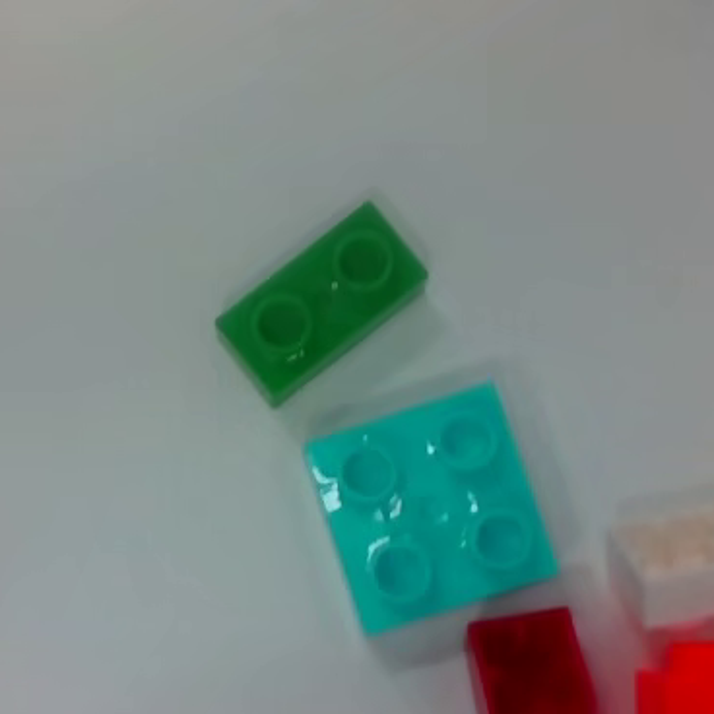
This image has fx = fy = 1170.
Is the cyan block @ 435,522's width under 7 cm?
yes
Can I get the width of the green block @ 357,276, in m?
0.016 m
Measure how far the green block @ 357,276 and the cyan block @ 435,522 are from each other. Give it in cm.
4.1 cm
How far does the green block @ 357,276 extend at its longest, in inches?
1.3 in
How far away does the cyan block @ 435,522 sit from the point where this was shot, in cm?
17.9 cm
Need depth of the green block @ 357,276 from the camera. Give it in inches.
7.3 in
